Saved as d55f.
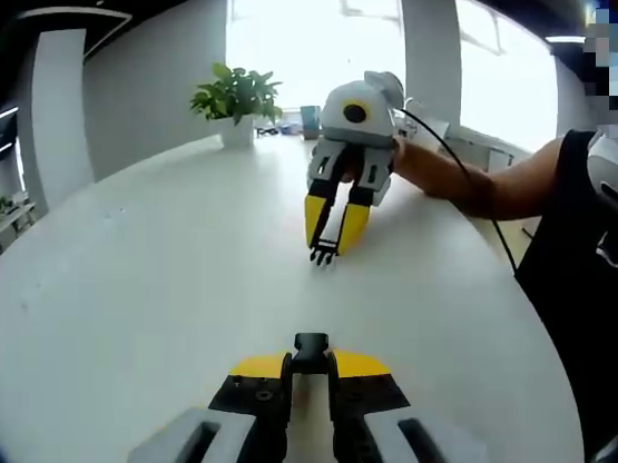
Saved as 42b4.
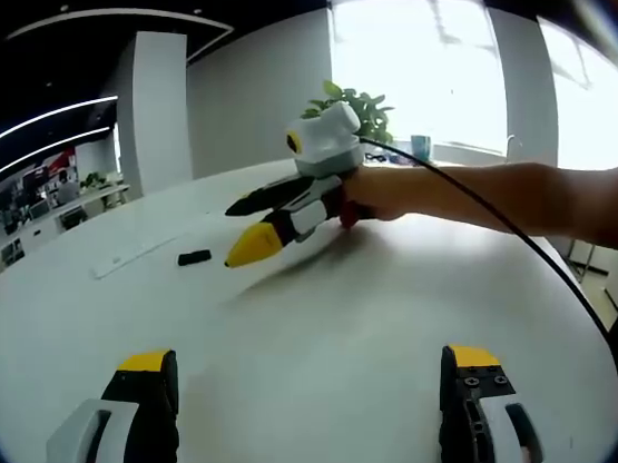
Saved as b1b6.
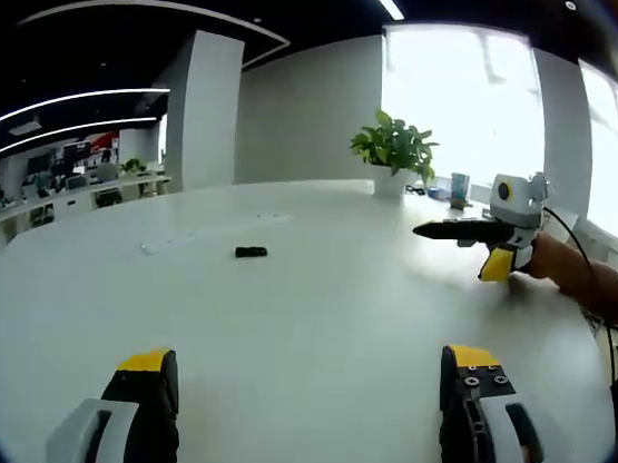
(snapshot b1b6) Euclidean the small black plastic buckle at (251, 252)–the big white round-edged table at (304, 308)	12.7 centimetres
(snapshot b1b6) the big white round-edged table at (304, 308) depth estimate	19.7 centimetres
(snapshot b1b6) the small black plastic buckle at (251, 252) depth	29.5 centimetres
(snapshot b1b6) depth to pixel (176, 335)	14.2 centimetres
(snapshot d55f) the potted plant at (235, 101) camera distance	75.1 centimetres
